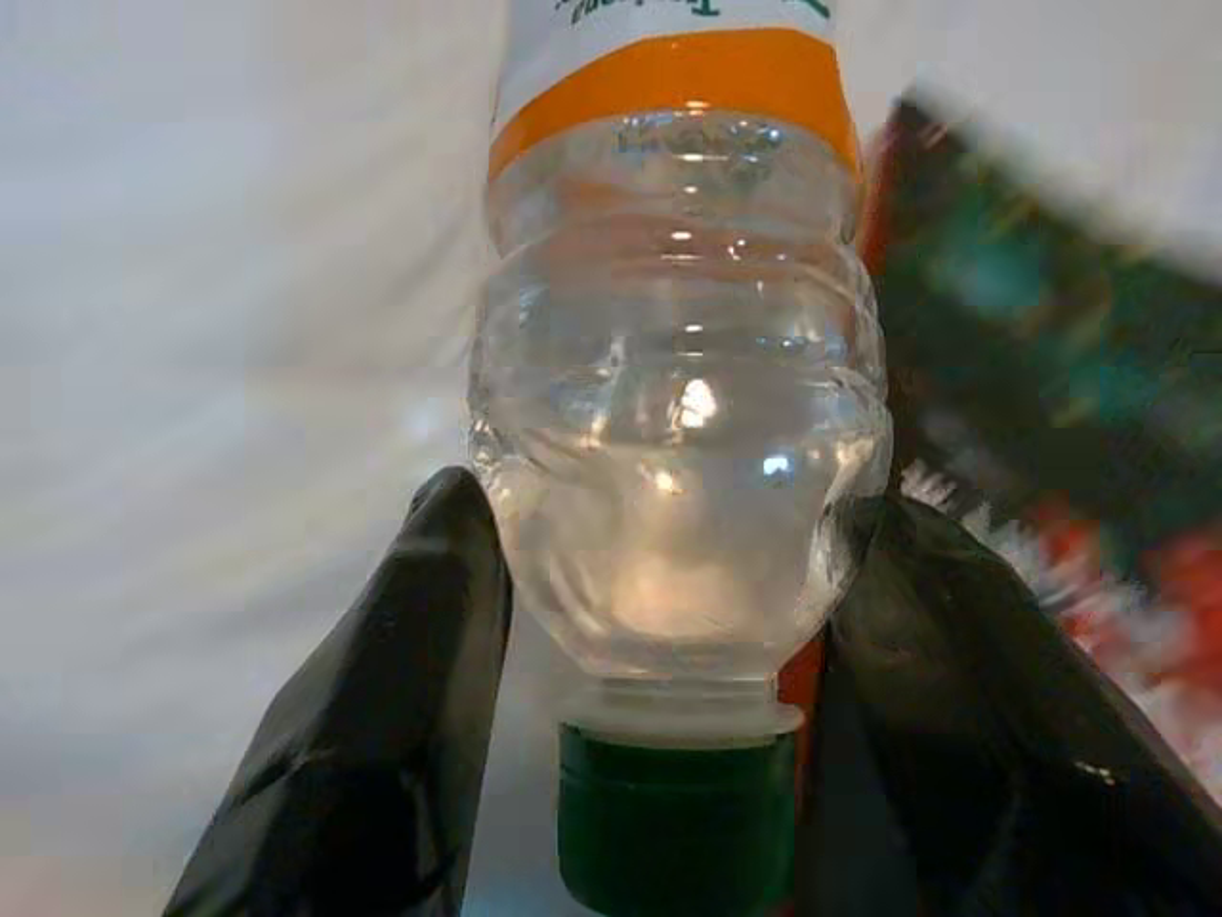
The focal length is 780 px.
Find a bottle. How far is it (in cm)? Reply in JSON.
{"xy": [680, 421], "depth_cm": 8.5}
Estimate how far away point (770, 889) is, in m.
0.082
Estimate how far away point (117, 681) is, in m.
0.108
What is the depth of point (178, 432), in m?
0.123
